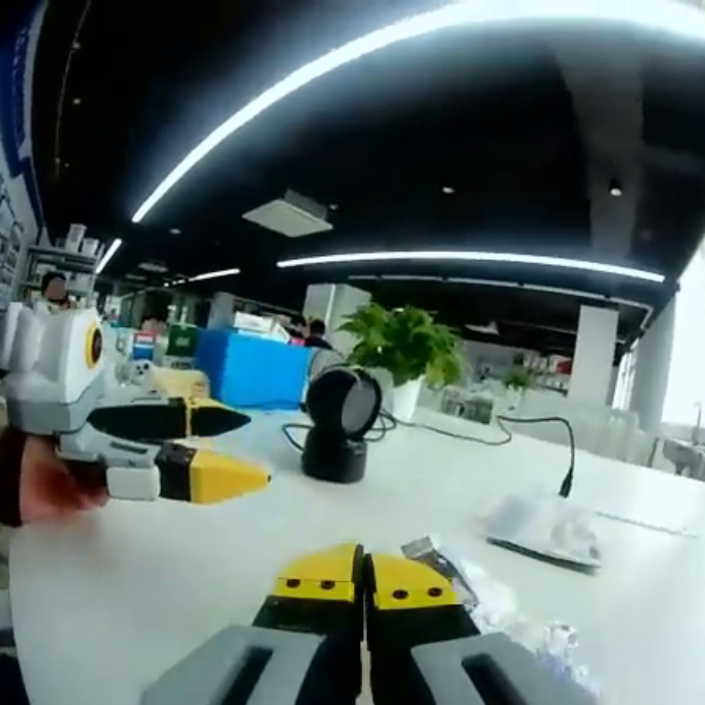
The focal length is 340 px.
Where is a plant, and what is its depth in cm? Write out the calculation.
Position in the image: (403, 342)
Edge pixels: (397, 385), (404, 308)
Size in pixels = √((404 - 397)² + (385 - 308)²) = 77 px
Actual size ≈ 20.7 cm
Depth = focal length · actual size / size in pixels = 340 · 20.7 / 77 = 91.4 cm
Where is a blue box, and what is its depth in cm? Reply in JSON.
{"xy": [254, 370], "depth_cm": 63.7}
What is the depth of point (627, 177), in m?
1.71
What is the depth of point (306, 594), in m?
0.07
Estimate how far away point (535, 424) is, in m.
1.09
